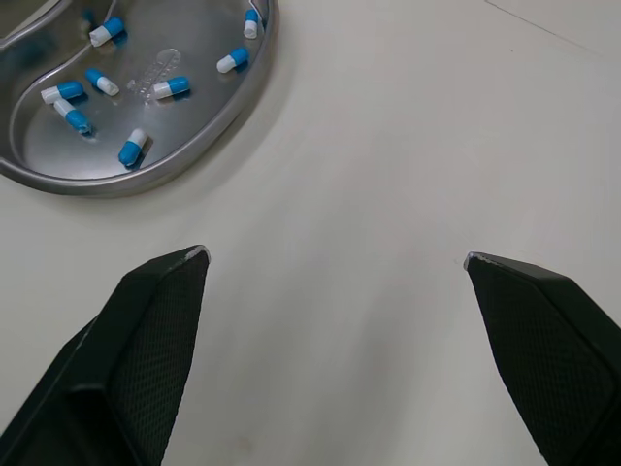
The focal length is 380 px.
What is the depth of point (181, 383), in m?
0.080
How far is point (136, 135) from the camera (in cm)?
19.2
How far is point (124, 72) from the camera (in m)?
0.209
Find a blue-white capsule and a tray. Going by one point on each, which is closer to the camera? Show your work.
Blue-white capsule: pixel (70, 89), depth ≈ 19.4 cm
Tray: pixel (176, 38), depth ≈ 22.2 cm
Comparison: 19.4 < 22.2
Closer: blue-white capsule
